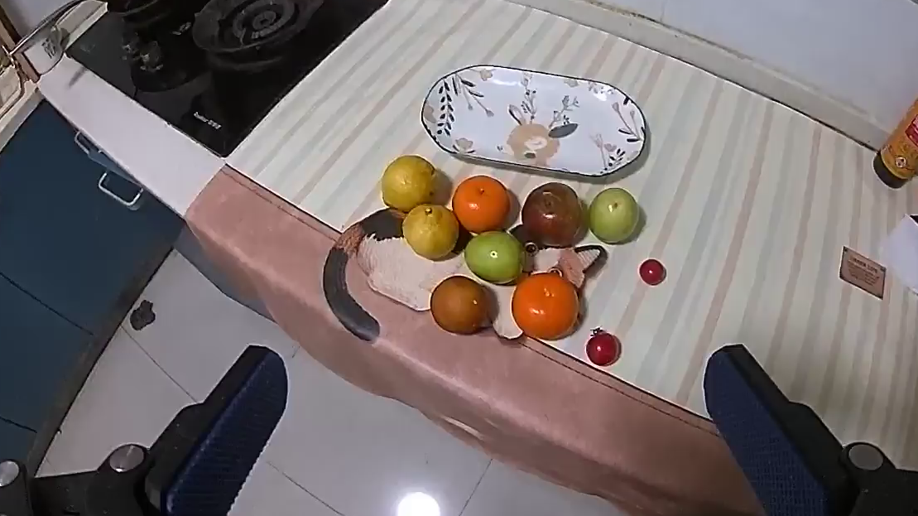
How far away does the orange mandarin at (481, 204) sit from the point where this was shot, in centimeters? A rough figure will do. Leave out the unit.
53

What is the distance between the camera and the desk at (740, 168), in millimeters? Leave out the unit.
609

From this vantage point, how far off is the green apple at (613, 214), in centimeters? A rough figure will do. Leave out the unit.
52

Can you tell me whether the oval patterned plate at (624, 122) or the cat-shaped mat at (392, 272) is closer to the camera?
cat-shaped mat

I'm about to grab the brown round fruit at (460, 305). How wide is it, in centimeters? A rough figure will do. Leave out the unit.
6

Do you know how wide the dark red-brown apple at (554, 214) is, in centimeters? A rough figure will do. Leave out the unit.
7

